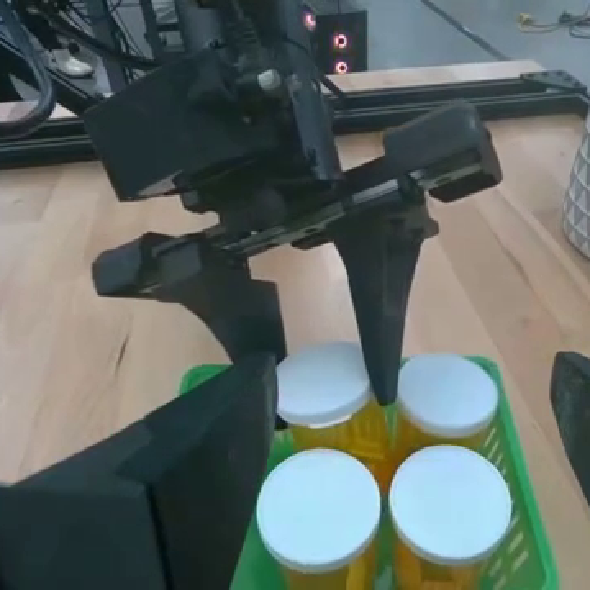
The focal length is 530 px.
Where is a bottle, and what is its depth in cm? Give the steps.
Position in the image: (330, 410)
Endpoints: (293, 439), (379, 407)
Apparent span = sqrt((379 - 293)^2 + (439 - 407)^2) = 92 px
Physical span ≈ 3.8 cm
Depth = focal length * physical span / apparent span = 530 * 3.8 / 92 = 21.9 cm
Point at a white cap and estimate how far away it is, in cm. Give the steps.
Position in the image: (449, 494)
Endpoints: (390, 505), (510, 505)
Apparent span = 510 - 390 = 120 px
Physical span ≈ 4.3 cm
Depth = focal length * physical span / apparent span = 530 * 4.3 / 120 = 19.0 cm
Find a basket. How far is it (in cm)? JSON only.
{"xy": [520, 556], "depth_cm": 19.5}
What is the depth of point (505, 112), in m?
0.612
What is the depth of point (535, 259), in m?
0.415
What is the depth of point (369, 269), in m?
0.210
